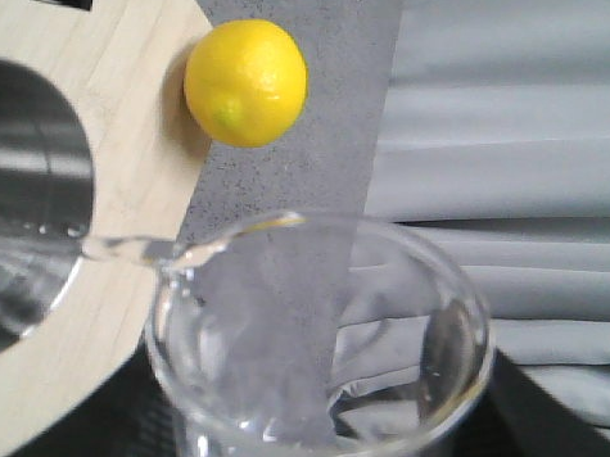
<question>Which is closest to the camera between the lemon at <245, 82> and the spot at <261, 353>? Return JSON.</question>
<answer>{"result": "spot at <261, 353>"}</answer>
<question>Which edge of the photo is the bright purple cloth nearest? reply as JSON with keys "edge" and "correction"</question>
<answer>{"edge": "right", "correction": "the cloth is grey, not purple"}</answer>
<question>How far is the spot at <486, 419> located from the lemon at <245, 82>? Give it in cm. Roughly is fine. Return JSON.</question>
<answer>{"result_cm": 25}</answer>
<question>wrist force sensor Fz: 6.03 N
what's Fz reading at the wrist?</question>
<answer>Fz at the wrist reads 6.03 N.</answer>
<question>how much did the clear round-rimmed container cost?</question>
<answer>Can't tell from a photo.</answer>
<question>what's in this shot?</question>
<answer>A blurry clear round-rimmed container up close, with a shiny metal object at the left, a yellow fruit on a grey surface, pale wood and folds of grey cloth.</answer>
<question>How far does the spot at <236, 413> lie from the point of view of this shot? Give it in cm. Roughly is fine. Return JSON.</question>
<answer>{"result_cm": 12}</answer>
